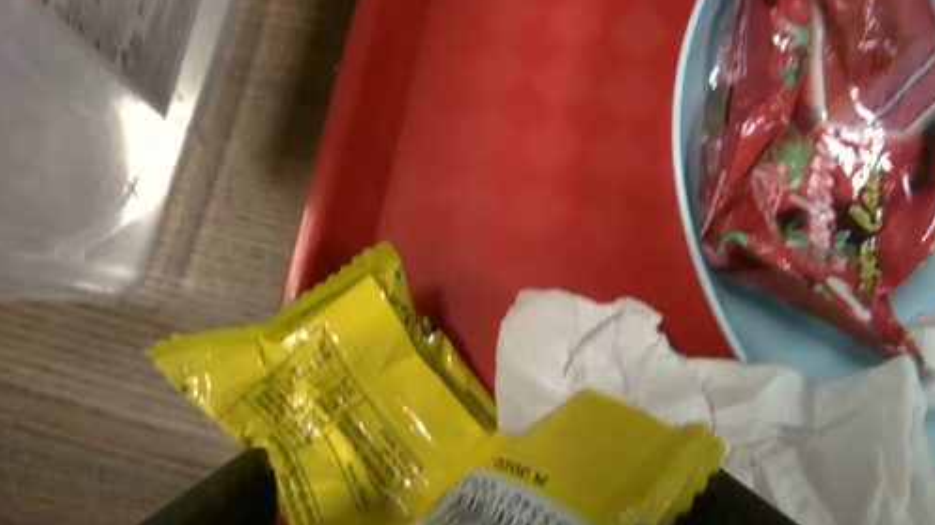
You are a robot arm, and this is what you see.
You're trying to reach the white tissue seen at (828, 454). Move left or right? From what I can see, right.
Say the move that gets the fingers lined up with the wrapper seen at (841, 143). Move 8.7 cm right and 3.5 cm up to align with the wrapper seen at (841, 143).
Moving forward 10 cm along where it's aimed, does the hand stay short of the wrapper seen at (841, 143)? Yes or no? No
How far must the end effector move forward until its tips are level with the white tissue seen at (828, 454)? Still 1.4 cm.
